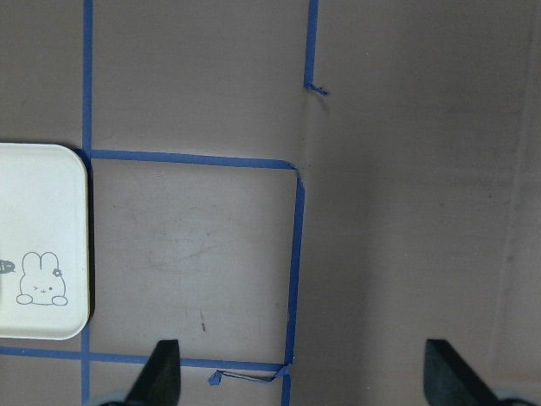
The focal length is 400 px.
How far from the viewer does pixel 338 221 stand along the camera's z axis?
45.3cm

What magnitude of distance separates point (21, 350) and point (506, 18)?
26.11 inches

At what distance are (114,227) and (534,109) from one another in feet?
1.59

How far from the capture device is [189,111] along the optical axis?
44.0 centimetres

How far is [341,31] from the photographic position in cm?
42.8

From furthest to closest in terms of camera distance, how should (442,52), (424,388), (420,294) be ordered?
1. (420,294)
2. (442,52)
3. (424,388)

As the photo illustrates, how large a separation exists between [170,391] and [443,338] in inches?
16.56

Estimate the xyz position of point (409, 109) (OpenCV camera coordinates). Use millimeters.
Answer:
(152, -102, 436)

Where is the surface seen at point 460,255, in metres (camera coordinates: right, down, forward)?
(0.216, 0.060, 0.455)

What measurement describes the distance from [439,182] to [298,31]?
22.6 centimetres

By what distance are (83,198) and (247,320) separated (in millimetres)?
232

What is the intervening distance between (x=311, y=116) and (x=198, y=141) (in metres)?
0.13

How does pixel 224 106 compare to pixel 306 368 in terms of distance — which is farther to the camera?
pixel 306 368

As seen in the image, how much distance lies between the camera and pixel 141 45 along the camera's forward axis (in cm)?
43.3

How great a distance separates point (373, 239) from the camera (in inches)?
17.89

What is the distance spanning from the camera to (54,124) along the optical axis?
1.457 ft

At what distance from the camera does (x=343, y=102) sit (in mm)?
436

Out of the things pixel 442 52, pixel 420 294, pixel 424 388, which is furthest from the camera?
pixel 420 294

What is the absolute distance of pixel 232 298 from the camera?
46.5 centimetres

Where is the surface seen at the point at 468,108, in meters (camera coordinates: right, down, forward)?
(0.216, -0.103, 0.435)

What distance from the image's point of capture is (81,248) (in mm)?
458

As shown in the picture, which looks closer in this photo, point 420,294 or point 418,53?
point 418,53
